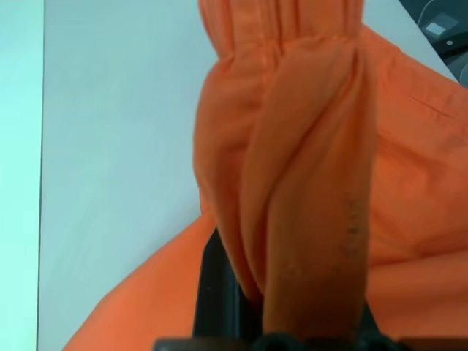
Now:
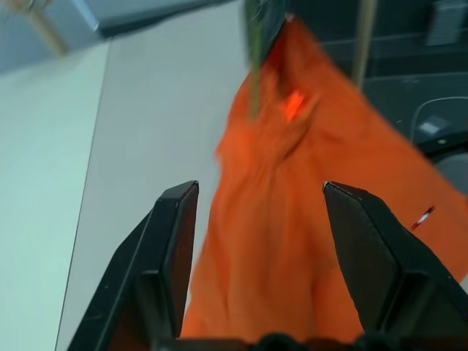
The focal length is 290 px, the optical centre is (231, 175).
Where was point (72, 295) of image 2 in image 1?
[46, 226]
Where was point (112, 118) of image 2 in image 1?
[64, 10]
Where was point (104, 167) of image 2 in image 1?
[63, 74]
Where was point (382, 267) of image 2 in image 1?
on the gripper
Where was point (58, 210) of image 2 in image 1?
[13, 129]
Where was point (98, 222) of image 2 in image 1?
[65, 141]
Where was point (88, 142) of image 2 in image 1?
[38, 43]
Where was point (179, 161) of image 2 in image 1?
[156, 58]
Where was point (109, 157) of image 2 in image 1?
[67, 61]
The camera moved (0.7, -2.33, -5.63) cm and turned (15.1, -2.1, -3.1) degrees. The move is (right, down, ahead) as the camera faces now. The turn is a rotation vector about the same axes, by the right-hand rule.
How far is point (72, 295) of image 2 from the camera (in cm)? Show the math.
Match in image 1: (46, 226)
Lens distortion: small
With the camera's turn undone = (46, 226) rotated by (-15.1, 2.1, 3.1) degrees = (42, 297)
Shift in x = 42 - 72 = -30 px
Pixels from centre = 42 - 231 = -189 px
Depth = (focal length * move right - pixels from centre * move ahead) / shift = (290 * 0.7 - (-189) * (-5.63)) / (-30) = (203 - 1064.07) / (-30) = -861.07 / (-30) = 28.7 cm
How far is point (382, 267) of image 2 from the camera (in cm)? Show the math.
Match in image 1: it moves with the camera, so can't triangulate
Estimated depth: about 6.6 cm
